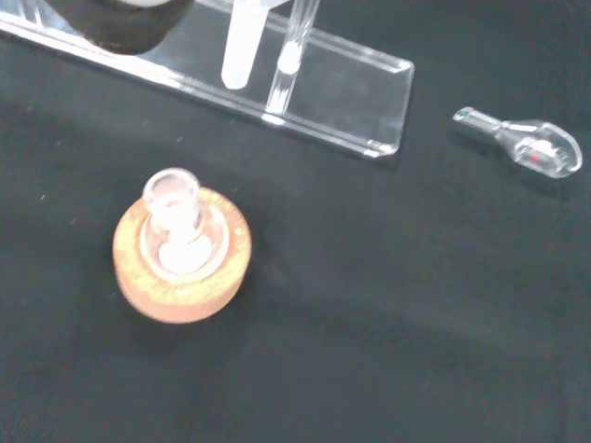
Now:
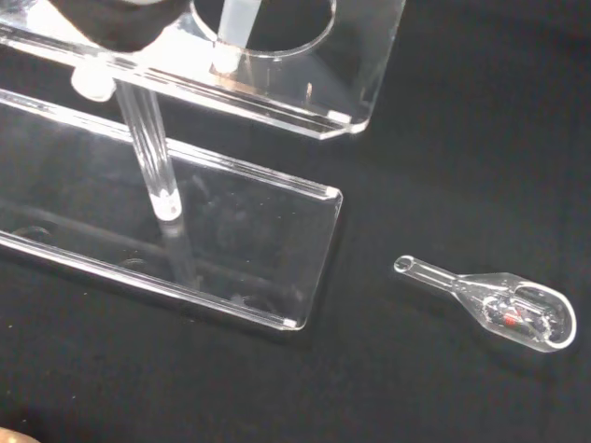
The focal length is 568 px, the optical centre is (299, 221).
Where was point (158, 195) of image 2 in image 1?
[293, 46]
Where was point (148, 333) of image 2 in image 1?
[284, 151]
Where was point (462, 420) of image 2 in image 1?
[508, 217]
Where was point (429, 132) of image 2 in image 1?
[467, 32]
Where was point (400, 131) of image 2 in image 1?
[445, 30]
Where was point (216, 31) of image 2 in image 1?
out of view
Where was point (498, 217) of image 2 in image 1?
[519, 92]
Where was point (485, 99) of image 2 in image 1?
[503, 13]
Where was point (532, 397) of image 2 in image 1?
[553, 206]
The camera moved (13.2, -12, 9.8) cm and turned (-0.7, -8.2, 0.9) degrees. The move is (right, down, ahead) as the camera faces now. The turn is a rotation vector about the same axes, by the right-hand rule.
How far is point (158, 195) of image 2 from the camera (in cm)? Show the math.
Match in image 1: (293, 46)
Lens distortion: small
With the camera's turn undone = (293, 46) rotated by (0.7, 8.2, -0.9) degrees = (372, 36)
Parallax in x = 372 - 158 = 214 px
Pixels from centre = 372 - 299 = 73 px
Depth = (focal length * move right - pixels from centre * move ahead) / parallax = (568 * 13.2 - 73 * 9.8) / 214 = (7497.6 - 715.4) / 214 = 6782.2 / 214 = 31.7 cm
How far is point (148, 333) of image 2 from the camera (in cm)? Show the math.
Match in image 1: (284, 151)
Lens distortion: small
With the camera's turn undone = (284, 151) rotated by (0.7, 8.2, -0.9) degrees = (364, 143)
Parallax in x = 364 - 148 = 216 px
Pixels from centre = 364 - 299 = 65 px
Depth = (focal length * move right - pixels from centre * move ahead) / parallax = (568 * 13.2 - 65 * 9.8) / 216 = (7497.6 - 637) / 216 = 6860.6 / 216 = 31.8 cm
